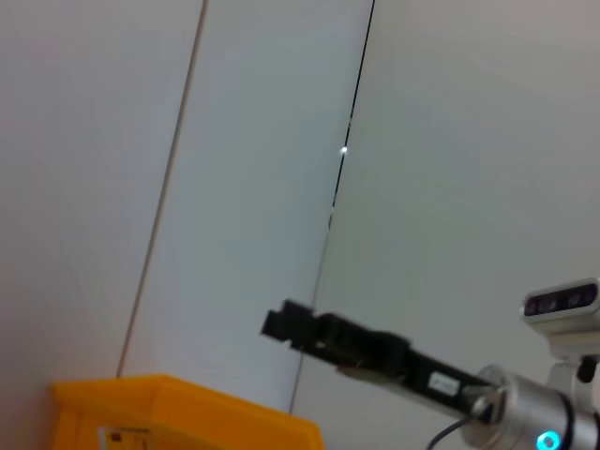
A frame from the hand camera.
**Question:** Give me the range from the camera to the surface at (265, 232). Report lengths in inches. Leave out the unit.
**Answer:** 29

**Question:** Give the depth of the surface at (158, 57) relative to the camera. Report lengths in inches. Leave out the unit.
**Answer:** 21

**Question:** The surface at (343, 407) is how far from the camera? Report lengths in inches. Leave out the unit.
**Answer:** 34

